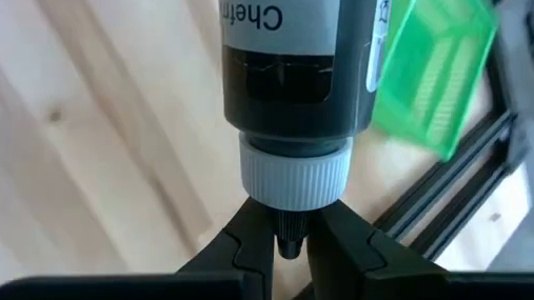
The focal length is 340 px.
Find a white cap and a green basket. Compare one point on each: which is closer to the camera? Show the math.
White cap: pixel (294, 184), depth: about 8.0 cm
Green basket: pixel (441, 21), depth: about 33.5 cm
Comparison: 8.0 < 33.5
Closer to the camera: white cap
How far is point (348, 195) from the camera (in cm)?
31.0
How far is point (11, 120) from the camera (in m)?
0.18
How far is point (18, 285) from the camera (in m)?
0.04
